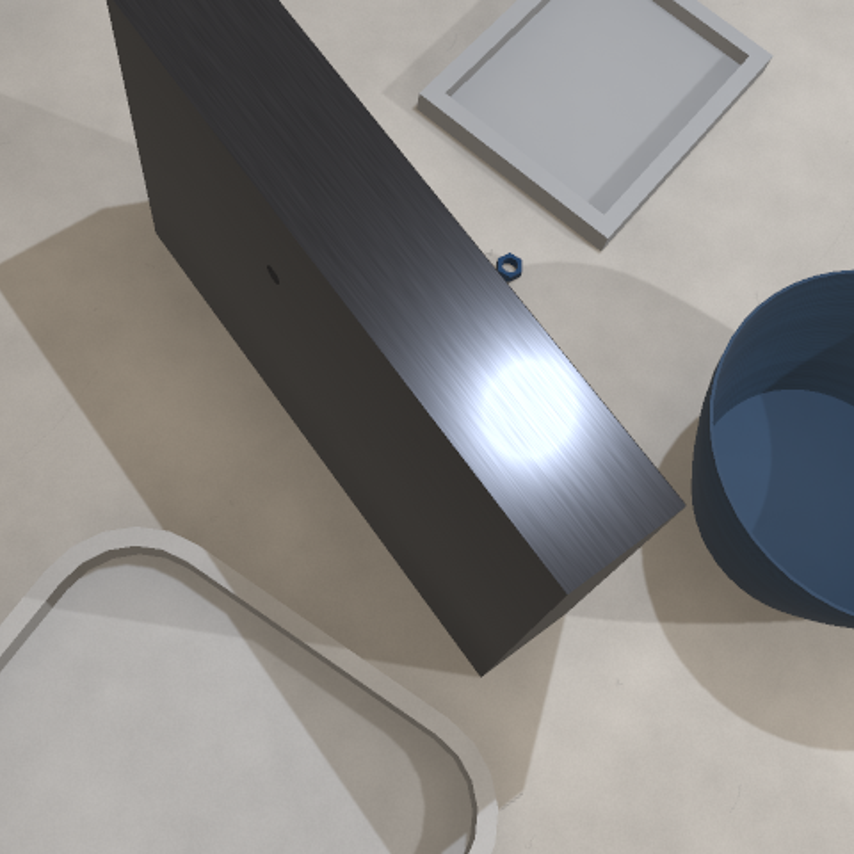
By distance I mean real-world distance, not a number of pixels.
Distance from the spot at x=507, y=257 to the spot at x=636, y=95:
4.0 inches
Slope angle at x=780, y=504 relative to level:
0°
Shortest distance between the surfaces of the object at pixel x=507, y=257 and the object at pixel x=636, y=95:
1.1 inches
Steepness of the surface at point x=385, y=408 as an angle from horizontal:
90°
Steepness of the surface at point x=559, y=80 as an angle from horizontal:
0°
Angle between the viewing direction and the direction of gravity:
21°
